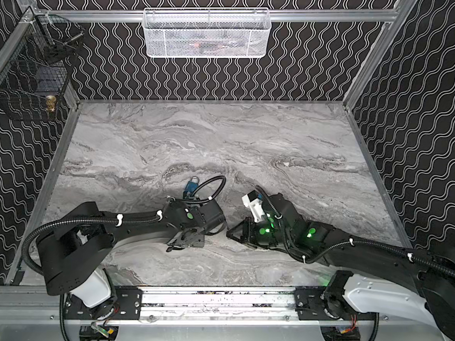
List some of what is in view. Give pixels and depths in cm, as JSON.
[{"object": "aluminium base rail", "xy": [134, 305], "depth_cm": 75.2}, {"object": "brass padlock in basket", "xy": [51, 99], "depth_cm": 82.8}, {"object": "aluminium back horizontal rail", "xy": [386, 14], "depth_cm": 93.6}]
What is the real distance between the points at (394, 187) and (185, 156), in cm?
72.2
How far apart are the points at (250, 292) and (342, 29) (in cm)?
90.4
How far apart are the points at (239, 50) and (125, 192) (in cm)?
59.7
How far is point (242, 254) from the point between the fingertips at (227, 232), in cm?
9.7
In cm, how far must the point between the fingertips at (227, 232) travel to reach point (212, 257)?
9.7
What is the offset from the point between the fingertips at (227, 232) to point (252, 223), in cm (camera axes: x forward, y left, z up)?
-7.5, -5.7, 4.9
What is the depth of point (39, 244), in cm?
46.9
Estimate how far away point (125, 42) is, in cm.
105.7
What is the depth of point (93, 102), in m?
1.252
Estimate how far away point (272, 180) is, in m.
0.993
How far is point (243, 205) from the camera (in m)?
0.796
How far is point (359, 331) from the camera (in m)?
0.729
